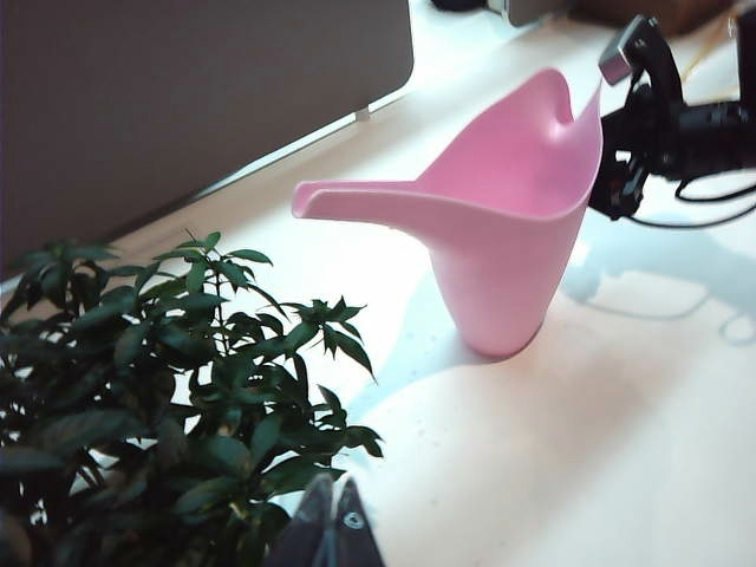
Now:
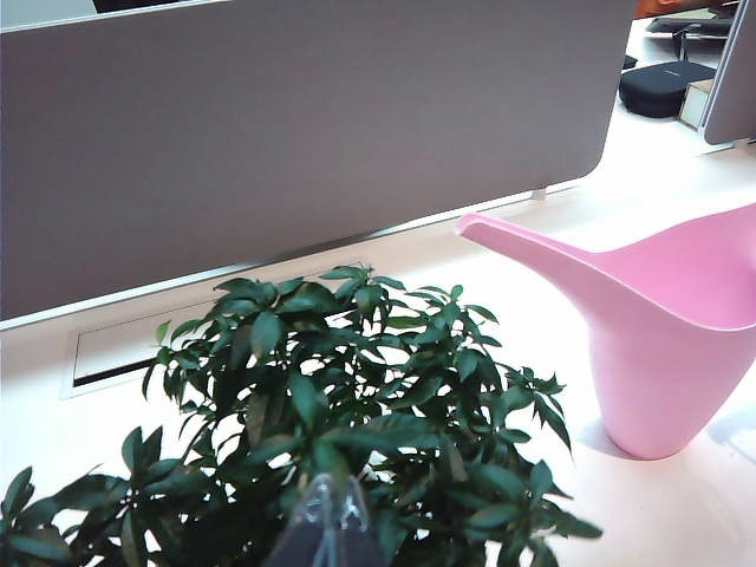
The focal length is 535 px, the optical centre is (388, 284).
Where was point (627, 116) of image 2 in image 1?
[437, 14]
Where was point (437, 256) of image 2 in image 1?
[272, 207]
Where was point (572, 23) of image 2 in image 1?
out of view
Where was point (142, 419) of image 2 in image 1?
out of view
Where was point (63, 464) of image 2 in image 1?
out of view
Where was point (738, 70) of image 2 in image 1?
out of view
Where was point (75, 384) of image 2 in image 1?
out of view
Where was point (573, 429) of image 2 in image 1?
[432, 344]
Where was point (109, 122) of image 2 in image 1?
out of view
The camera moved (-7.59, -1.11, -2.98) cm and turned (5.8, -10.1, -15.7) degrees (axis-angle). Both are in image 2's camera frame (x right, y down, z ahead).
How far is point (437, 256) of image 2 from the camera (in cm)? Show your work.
Same point in image 1: (272, 207)
Lens distortion: small
Without the rotation = (272, 207) rotated by (-5.8, 10.1, 15.7) degrees = (385, 247)
Shift in x = 385 - 437 = -52 px
Pixels from centre = 385 - 388 = -3 px
Depth = (focal length * move right - pixels from centre * move ahead) / shift = (535 * (-7.59) - (-3) * (-2.98)) / (-52) = (-4060.65 - 8.94) / (-52) = -4069.59 / (-52) = 78.3 cm
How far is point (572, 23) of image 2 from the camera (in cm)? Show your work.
Same point in image 1: out of view, so can't triangulate
Estimated depth ≈ 72.2 cm
